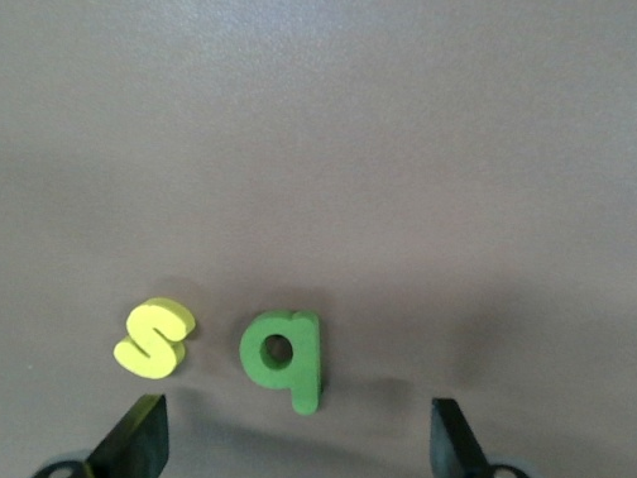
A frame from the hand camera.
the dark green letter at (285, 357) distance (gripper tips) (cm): 2.1
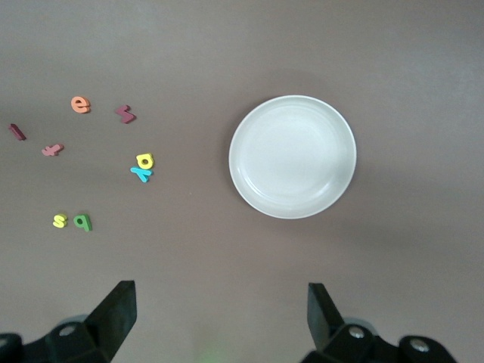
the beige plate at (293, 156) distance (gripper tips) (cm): 34.3
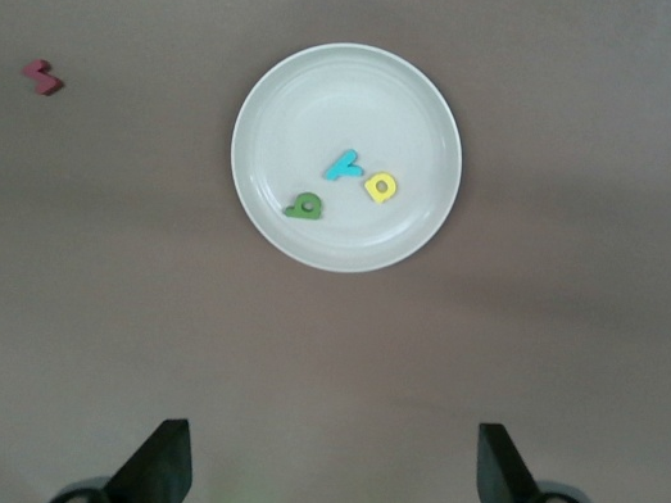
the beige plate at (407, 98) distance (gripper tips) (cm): 31.8
